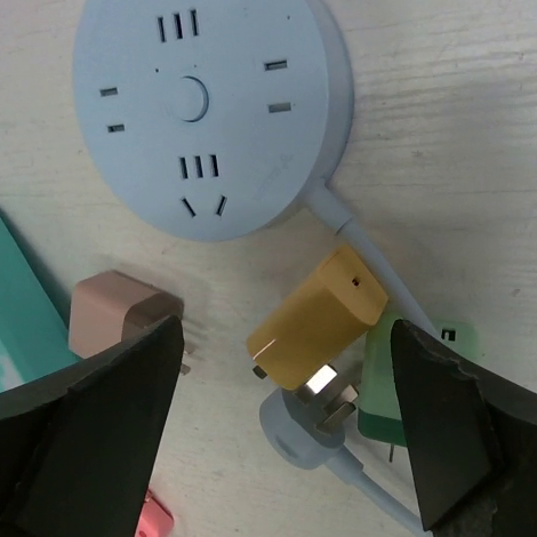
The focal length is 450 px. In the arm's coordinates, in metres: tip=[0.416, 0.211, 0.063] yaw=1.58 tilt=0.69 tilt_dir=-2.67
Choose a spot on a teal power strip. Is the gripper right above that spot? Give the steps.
Teal power strip: at (2, 334)
Spot straight below the gripper: (290, 325)
Offset right in the picture: about -0.142 m
Offset up in the picture: about -0.024 m
Picture right, in the arm's axes = (cos(yaw), sin(yaw)) = (cos(1.58), sin(1.58)) = (-0.009, 1.000)
Picture up, in the arm's axes = (-sin(yaw), cos(yaw)) = (-1.000, -0.009)
Move = offset right * picture right + offset up * picture up = -0.142 * (-0.009, 1.000) + (-0.024) * (-1.000, -0.009) = (0.025, -0.142) m
Goal = tip + move = (0.416, 0.211) + (0.025, -0.142) = (0.441, 0.069) m
Distance to move = sqrt(0.025^2 + (-0.142)^2) = 0.144 m
Lined up (within 0.02 m)? 0.144 >= 0.02, so no
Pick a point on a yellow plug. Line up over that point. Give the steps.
Yellow plug: at (341, 302)
Spot straight below the gripper: (290, 325)
Offset right in the picture: about 0.017 m
Offset up in the picture: about 0.010 m
Picture right, in the arm's axes = (cos(yaw), sin(yaw)) = (cos(1.58), sin(1.58)) = (-0.009, 1.000)
Picture up, in the arm's axes = (-sin(yaw), cos(yaw)) = (-1.000, -0.009)
Move = offset right * picture right + offset up * picture up = 0.017 * (-0.009, 1.000) + 0.010 * (-1.000, -0.009) = (-0.010, 0.017) m
Goal = tip + move = (0.416, 0.211) + (-0.010, 0.017) = (0.406, 0.228) m
Distance to move = sqrt((-0.010)^2 + 0.017^2) = 0.01972 m
Already lined up (within 0.02 m)? 0.01972 < 0.02, so yes
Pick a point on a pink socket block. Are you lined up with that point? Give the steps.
Pink socket block: at (155, 526)
Spot straight below the gripper: (290, 325)
Offset right in the picture: about -0.097 m
Offset up in the picture: about -0.150 m
Picture right, in the arm's axes = (cos(yaw), sin(yaw)) = (cos(1.58), sin(1.58)) = (-0.009, 1.000)
Picture up, in the arm's axes = (-sin(yaw), cos(yaw)) = (-1.000, -0.009)
Move = offset right * picture right + offset up * picture up = -0.097 * (-0.009, 1.000) + (-0.150) * (-1.000, -0.009) = (0.151, -0.096) m
Goal = tip + move = (0.416, 0.211) + (0.151, -0.096) = (0.567, 0.115) m
Distance to move = sqrt(0.151^2 + (-0.096)^2) = 0.179 m
Lined up (within 0.02 m)? 0.179 >= 0.02, so no
